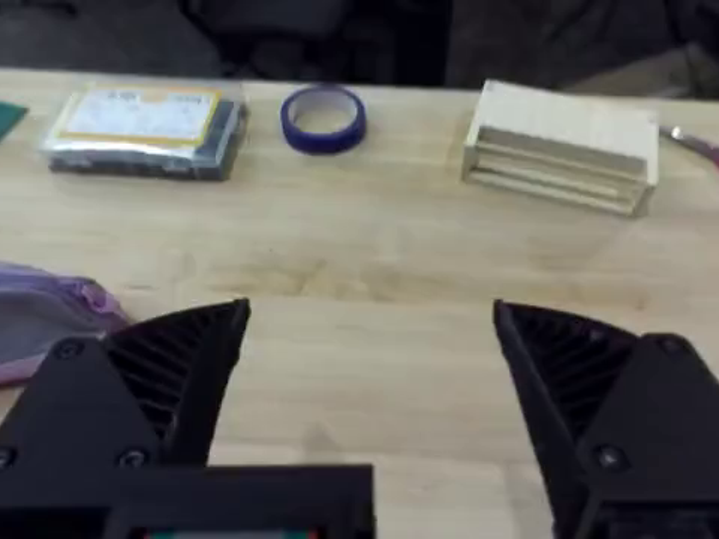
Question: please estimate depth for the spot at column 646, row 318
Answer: 485 mm

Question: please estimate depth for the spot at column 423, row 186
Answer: 579 mm

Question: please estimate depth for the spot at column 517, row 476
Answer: 409 mm

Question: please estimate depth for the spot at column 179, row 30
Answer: 2295 mm

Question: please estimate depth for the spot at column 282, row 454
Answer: 422 mm

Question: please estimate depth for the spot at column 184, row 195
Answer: 575 mm

